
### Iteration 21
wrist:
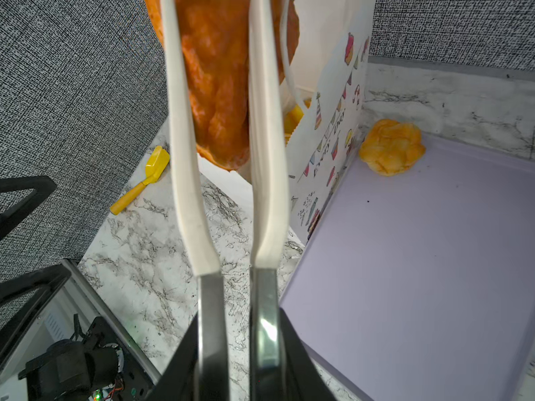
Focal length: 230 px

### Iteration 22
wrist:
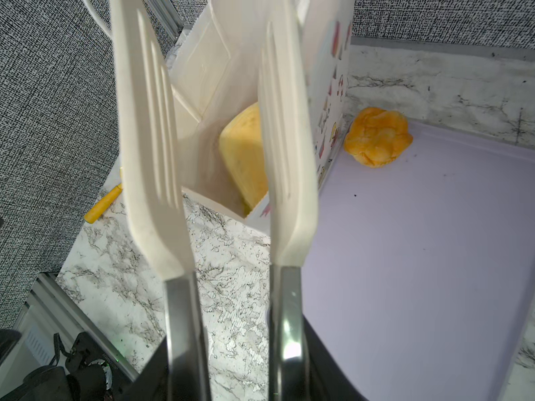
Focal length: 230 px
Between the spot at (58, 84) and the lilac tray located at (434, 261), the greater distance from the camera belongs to the spot at (58, 84).
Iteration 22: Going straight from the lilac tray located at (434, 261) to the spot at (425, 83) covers 10.6 inches.
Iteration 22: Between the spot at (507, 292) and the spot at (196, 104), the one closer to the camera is the spot at (196, 104).
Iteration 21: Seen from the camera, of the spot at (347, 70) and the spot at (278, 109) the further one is the spot at (347, 70).
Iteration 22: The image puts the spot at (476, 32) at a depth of 15.6 inches.
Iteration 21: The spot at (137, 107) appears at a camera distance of 23.5 inches.
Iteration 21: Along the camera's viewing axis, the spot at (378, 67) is 18.7 inches out.
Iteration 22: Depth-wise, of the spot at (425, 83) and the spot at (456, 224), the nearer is the spot at (456, 224).
